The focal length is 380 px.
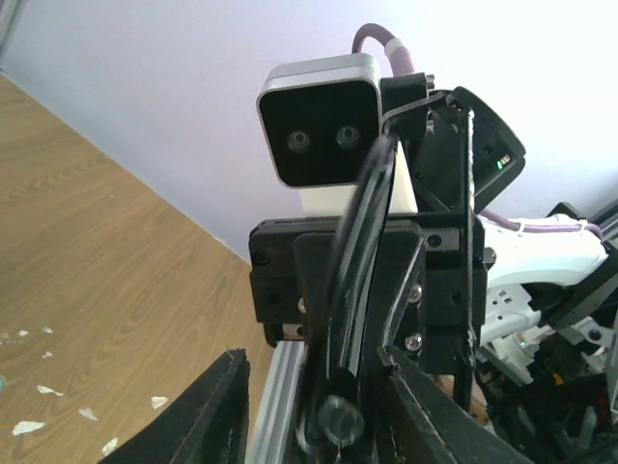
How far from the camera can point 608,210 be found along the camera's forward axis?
0.652 m

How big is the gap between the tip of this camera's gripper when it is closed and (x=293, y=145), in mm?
83

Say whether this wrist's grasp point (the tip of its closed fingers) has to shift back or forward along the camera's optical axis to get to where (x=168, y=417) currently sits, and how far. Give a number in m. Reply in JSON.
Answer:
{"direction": "back", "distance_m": 0.034}

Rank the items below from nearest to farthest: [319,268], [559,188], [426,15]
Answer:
[319,268]
[426,15]
[559,188]

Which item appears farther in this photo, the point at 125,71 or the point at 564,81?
the point at 125,71

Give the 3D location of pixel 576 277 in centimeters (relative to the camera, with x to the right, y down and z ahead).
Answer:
(27.4, 4.3, 38.2)

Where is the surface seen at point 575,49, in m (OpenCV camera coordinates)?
(0.402, -0.279, 0.561)

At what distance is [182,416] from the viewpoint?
0.205 feet

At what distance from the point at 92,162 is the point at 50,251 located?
0.218 m

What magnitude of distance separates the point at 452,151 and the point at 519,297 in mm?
295

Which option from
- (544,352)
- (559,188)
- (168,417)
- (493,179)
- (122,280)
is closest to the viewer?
(168,417)

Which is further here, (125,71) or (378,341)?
(125,71)

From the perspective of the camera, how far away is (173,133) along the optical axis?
27.17 inches

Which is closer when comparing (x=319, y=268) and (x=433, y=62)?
(x=319, y=268)

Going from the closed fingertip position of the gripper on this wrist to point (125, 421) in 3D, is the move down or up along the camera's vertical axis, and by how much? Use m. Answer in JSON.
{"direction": "down", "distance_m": 0.149}

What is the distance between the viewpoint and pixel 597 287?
1.258 ft

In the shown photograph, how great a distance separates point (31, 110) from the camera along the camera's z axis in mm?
597

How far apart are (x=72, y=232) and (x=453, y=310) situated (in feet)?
1.615

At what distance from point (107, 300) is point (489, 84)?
634mm

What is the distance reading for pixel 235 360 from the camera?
0.086 meters

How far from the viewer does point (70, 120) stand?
70.6cm

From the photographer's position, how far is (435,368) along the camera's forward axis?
162 millimetres

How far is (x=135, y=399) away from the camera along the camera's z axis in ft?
1.289

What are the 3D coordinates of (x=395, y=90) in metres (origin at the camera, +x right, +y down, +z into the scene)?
(0.032, -0.054, 0.139)

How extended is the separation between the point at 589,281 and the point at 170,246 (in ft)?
1.810

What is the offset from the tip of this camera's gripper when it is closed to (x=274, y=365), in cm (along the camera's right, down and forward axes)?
(-5.0, 16.2, 47.8)

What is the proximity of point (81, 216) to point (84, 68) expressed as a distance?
1.036 feet
